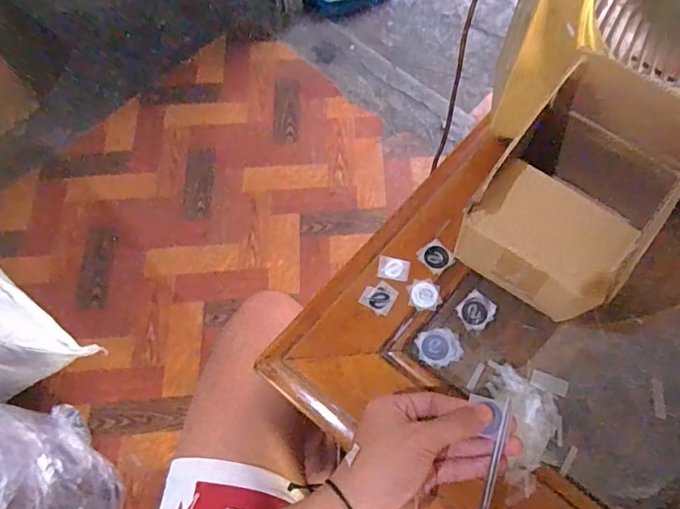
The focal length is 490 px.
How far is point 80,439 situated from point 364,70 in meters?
1.130

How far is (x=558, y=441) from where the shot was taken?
41.1 cm

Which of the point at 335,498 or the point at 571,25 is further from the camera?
the point at 571,25

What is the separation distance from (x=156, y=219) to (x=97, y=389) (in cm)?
41.1

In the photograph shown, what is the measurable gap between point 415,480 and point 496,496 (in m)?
0.116

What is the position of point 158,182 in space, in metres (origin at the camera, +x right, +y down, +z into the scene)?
(-0.441, -0.171, 1.284)

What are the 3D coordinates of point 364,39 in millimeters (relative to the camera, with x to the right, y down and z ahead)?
(76, -615, 1490)

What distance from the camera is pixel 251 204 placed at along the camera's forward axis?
1.239 metres

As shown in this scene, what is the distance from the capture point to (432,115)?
133.4 cm

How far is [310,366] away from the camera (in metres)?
0.447

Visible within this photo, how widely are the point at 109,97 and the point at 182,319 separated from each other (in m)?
0.682

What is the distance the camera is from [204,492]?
43.4cm

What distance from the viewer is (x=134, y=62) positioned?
1.449 metres

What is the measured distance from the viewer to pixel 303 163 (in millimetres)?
1285

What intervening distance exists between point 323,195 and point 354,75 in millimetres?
402

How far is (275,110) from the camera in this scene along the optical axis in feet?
4.503

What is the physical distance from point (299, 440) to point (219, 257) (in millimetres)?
771

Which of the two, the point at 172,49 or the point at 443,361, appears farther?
the point at 172,49

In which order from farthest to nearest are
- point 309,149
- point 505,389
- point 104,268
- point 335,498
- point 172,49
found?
point 172,49 → point 309,149 → point 104,268 → point 505,389 → point 335,498

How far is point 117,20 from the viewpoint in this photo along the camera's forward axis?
1.507 m

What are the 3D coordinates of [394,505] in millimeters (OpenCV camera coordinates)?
(37, 170, 320)

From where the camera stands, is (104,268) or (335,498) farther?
(104,268)

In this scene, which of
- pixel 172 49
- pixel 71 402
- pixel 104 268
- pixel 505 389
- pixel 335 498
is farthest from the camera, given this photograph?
pixel 172 49
